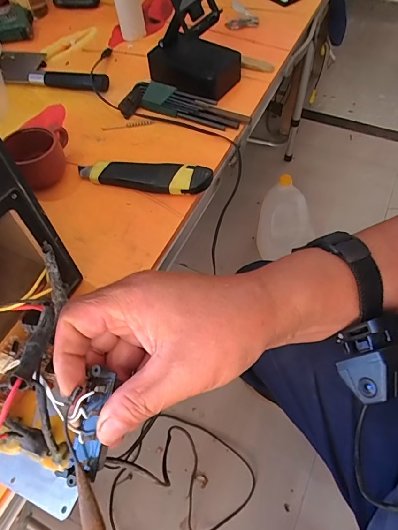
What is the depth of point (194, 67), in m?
0.498
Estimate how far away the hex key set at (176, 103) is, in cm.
49.5
